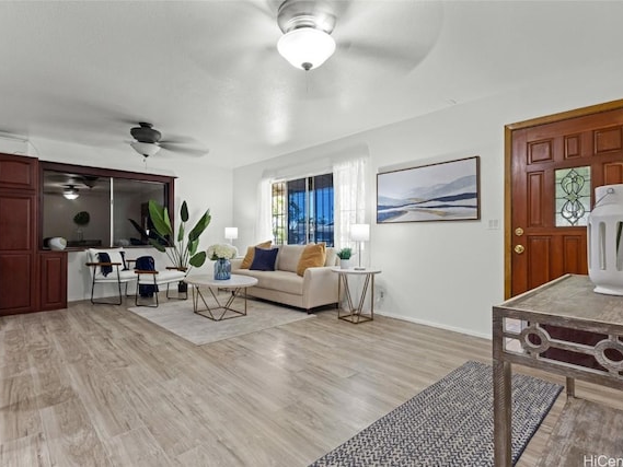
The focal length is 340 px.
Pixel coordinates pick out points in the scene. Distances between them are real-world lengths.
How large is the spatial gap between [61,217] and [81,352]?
321cm

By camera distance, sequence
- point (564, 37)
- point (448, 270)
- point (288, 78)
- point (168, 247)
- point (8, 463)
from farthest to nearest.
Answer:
point (168, 247) → point (448, 270) → point (288, 78) → point (564, 37) → point (8, 463)

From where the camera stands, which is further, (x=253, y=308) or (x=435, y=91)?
(x=253, y=308)

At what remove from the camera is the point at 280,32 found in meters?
2.33

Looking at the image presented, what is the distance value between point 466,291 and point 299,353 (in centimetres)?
189

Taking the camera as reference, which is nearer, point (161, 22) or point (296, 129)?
point (161, 22)

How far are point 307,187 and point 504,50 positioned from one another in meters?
3.61

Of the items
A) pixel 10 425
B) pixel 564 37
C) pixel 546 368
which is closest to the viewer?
pixel 546 368

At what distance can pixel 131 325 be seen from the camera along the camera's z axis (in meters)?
4.00

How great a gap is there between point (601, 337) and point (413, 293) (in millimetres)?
1834

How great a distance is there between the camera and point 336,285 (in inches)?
187

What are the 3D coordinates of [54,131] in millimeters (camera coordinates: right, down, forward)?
(-3466, -1377, 4693)

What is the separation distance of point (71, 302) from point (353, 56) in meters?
5.39

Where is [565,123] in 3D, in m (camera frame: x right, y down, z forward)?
(2.25, -0.98, 2.91)

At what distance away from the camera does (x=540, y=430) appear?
178 cm

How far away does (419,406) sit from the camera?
206 cm

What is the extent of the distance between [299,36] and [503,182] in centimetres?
243

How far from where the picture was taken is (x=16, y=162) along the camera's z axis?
14.9 ft

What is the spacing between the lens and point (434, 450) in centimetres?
165

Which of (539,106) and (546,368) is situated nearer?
(546,368)

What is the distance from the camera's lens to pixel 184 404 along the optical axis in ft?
7.03

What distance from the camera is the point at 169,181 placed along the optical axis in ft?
20.9

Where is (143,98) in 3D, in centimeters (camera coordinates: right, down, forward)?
(-171, -138, 353)
